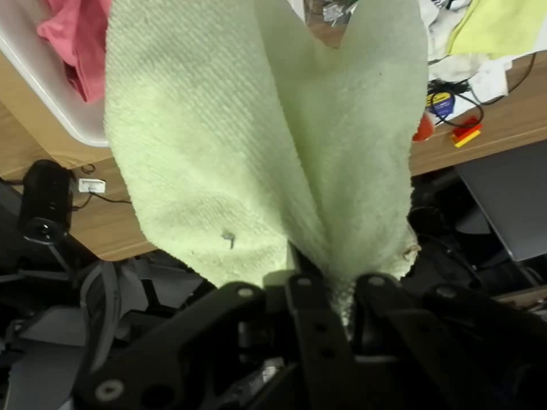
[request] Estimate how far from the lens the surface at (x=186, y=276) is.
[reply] 205 centimeters
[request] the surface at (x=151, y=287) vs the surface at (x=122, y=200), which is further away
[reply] The surface at (x=151, y=287)
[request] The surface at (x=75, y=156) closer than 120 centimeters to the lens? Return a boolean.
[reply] True
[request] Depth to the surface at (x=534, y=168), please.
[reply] 140 centimeters
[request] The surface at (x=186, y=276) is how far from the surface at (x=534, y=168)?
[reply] 150 centimeters
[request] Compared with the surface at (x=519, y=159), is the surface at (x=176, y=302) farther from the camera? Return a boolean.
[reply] True
